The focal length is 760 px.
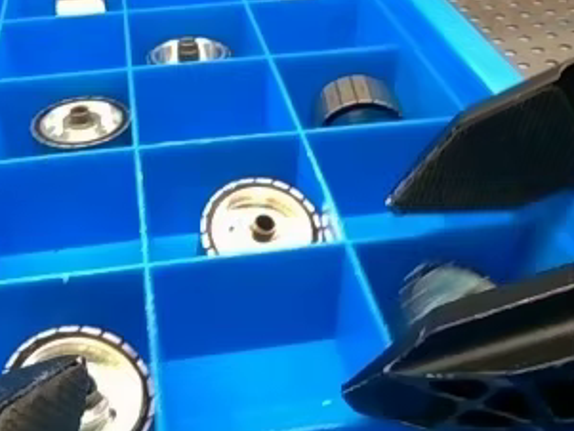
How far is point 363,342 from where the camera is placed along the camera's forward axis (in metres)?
0.180

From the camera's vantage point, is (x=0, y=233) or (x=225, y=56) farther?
(x=225, y=56)

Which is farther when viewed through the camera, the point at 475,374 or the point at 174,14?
the point at 174,14

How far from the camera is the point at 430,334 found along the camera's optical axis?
0.128 meters

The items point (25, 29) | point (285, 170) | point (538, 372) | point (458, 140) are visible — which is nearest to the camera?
point (538, 372)

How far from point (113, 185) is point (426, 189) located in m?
0.095

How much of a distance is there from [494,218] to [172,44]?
0.157 meters

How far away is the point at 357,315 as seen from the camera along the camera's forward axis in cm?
18.4

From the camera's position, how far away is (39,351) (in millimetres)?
172

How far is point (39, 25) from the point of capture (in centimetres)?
29.8

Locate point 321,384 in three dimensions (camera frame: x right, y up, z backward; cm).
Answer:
(0.9, -4.5, -19.8)

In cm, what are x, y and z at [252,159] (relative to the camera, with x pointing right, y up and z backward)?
(-1.0, 1.7, -23.5)

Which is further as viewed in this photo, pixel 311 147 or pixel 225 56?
pixel 225 56

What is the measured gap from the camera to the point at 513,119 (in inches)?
7.20

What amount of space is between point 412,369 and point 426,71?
15.3cm

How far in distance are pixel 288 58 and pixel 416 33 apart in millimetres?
46

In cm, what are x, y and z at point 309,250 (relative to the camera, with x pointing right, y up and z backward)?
(0.6, -0.9, -19.0)

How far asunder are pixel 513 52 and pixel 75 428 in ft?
1.114

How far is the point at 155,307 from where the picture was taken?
190 mm

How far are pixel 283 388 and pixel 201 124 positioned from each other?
119 mm

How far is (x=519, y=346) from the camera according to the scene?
0.394 feet

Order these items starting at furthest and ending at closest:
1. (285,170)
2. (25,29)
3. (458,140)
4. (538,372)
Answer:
(25,29) > (285,170) > (458,140) > (538,372)

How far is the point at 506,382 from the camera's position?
120 millimetres
